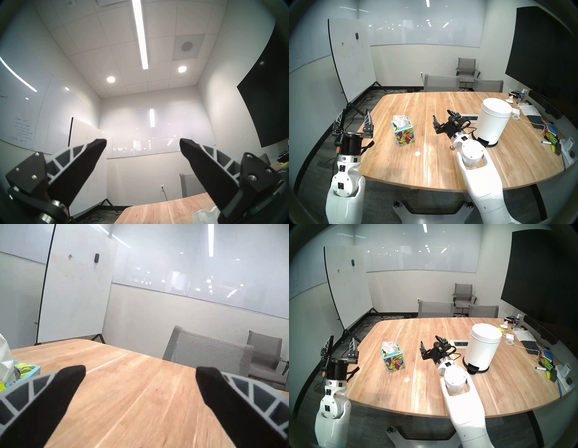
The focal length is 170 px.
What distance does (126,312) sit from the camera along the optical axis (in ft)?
9.59

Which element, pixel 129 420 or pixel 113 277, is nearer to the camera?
pixel 129 420

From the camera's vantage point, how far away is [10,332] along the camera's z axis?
1728mm

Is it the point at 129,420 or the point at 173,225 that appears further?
the point at 173,225

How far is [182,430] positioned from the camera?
39.9 centimetres

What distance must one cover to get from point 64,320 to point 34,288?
0.52 metres

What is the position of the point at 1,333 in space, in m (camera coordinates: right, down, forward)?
(-1.511, -0.011, 1.629)

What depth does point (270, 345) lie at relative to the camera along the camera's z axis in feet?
7.06

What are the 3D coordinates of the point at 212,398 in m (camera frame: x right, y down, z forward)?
(0.036, 0.033, 0.091)

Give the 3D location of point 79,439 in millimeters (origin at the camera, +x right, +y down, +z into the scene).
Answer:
(-120, 194, 307)

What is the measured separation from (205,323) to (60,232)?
86.87 inches

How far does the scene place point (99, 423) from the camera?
363 mm

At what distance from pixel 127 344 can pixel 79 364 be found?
2356 mm

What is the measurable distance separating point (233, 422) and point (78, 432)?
33.5 cm

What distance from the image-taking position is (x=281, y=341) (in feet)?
7.11

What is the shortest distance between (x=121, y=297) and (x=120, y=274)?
0.41 metres

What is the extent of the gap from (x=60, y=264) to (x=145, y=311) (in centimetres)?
145.1

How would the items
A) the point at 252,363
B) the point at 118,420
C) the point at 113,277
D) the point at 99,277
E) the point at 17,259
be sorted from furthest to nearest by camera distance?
the point at 113,277 → the point at 99,277 → the point at 252,363 → the point at 17,259 → the point at 118,420

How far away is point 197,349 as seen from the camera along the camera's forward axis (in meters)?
0.98

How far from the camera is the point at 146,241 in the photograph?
267.2cm

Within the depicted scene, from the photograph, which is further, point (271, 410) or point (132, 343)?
point (132, 343)

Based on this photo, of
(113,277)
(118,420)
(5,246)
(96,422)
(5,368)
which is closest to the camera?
(5,368)

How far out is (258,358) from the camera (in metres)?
2.15
